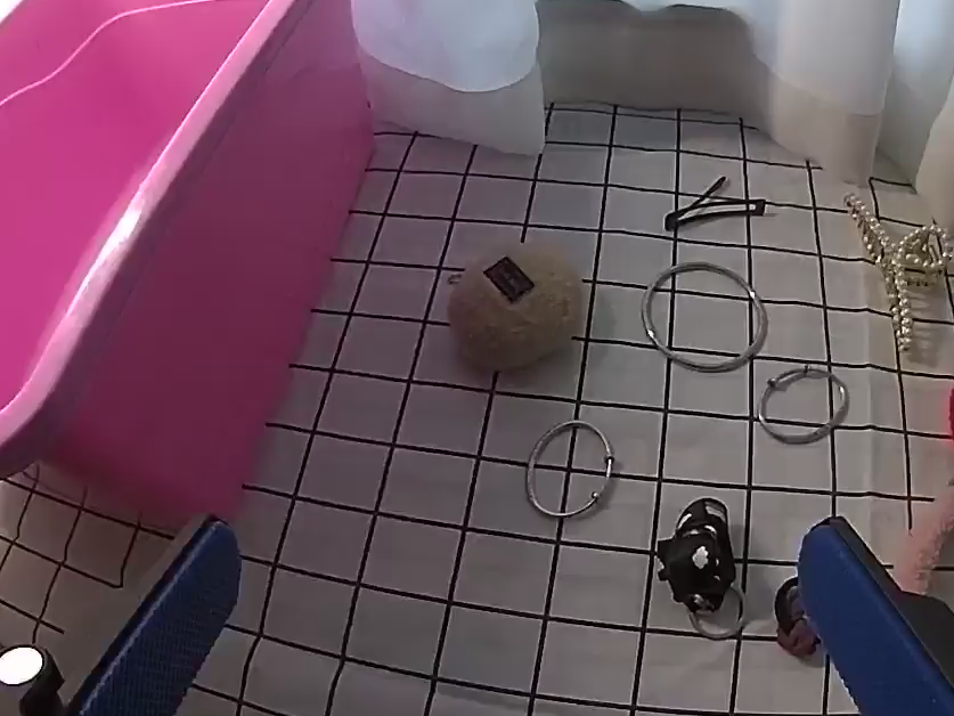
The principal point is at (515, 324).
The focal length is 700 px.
> how far is the black hairpin from the camera along each axis (x right, y down, z forward)? give three numbers in centimeters.
12.5, -7.2, 43.5
